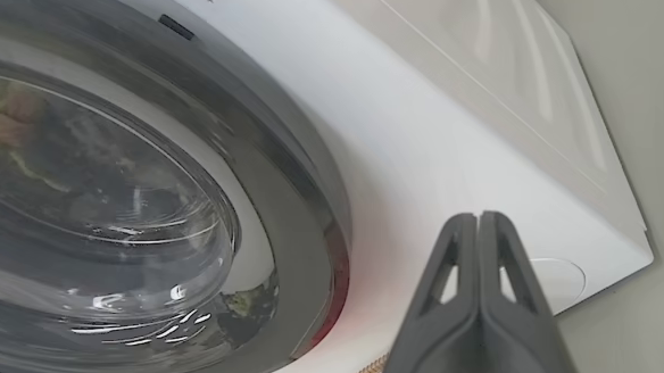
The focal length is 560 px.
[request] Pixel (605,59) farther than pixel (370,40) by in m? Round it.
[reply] Approximately 0.31 metres
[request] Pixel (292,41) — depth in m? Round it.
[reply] Approximately 0.33 metres
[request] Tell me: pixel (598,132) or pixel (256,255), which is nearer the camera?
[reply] Pixel (256,255)
